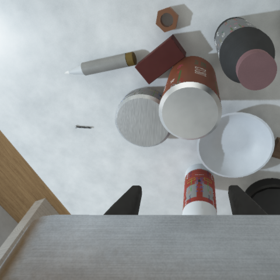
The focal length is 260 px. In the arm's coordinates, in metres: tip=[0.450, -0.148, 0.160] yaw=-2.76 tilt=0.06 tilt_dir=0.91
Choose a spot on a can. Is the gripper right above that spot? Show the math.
Can: pixel (191, 100)
Where the gripper would land: (190, 116)
Offset right in the image ≈ 0.000 m
Offset up in the image ≈ 0.017 m
Image right, in the arm's axes = (cos(yaw), sin(yaw)) = (cos(-2.76), sin(-2.76)) = (-0.928, -0.372)
Image up, in the arm's axes = (-sin(yaw), cos(yaw)) = (0.372, -0.928)
Move = offset right × image right + offset up × image up = 0.000 × (-0.928, -0.372) + 0.017 × (0.372, -0.928) = (0.006, -0.016) m
New position = tip + move = (0.450, -0.148) + (0.006, -0.016) = (0.456, -0.164) m
Length of the move = √(0.006² + (-0.016)²) = 0.017 m
Lined up (within 0.02 m)? 0.017 < 0.02, so yes
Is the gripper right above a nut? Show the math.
Nut: pixel (160, 21)
Where the gripper would land: (190, 116)
Offset right in the image ≈ -0.042 m
Offset up in the image ≈ 0.079 m
Image right, in the arm's axes = (cos(yaw), sin(yaw)) = (cos(-2.76), sin(-2.76)) = (-0.928, -0.372)
Image up, in the arm's axes = (-sin(yaw), cos(yaw)) = (0.372, -0.928)
Move = offset right × image right + offset up × image up = -0.042 × (-0.928, -0.372) + 0.079 × (0.372, -0.928) = (0.068, -0.058) m
New position = tip + move = (0.450, -0.148) + (0.068, -0.058) = (0.518, -0.206) m
Length of the move = √(0.068² + (-0.058)²) = 0.089 m
Lined up (within 0.02 m)? 0.089 ≥ 0.02, so no
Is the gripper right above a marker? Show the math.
Marker: pixel (105, 64)
Where the gripper would land: (190, 116)
Offset right in the image ≈ -0.118 m
Offset up in the image ≈ 0.027 m
Image right, in the arm's axes = (cos(yaw), sin(yaw)) = (cos(-2.76), sin(-2.76)) = (-0.928, -0.372)
Image up, in the arm's axes = (-sin(yaw), cos(yaw)) = (0.372, -0.928)
Move = offset right × image right + offset up × image up = -0.118 × (-0.928, -0.372) + 0.027 × (0.372, -0.928) = (0.120, 0.019) m
New position = tip + move = (0.450, -0.148) + (0.120, 0.019) = (0.570, -0.129) m
Length of the move = √(0.120² + 0.019²) = 0.121 m
Lined up (within 0.02 m)? 0.121 ≥ 0.02, so no
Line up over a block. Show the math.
Block: pixel (161, 59)
Where the gripper would land: (190, 116)
Offset right in the image ≈ -0.041 m
Offset up in the image ≈ 0.036 m
Image right, in the arm's axes = (cos(yaw), sin(yaw)) = (cos(-2.76), sin(-2.76)) = (-0.928, -0.372)
Image up, in the arm's axes = (-sin(yaw), cos(yaw)) = (0.372, -0.928)
Move = offset right × image right + offset up × image up = -0.041 × (-0.928, -0.372) + 0.036 × (0.372, -0.928) = (0.051, -0.018) m
New position = tip + move = (0.450, -0.148) + (0.051, -0.018) = (0.501, -0.166) m
Length of the move = √(0.051² + (-0.018)²) = 0.054 m
Lined up before moving (within 0.02 m)? 0.054 ≥ 0.02, so no
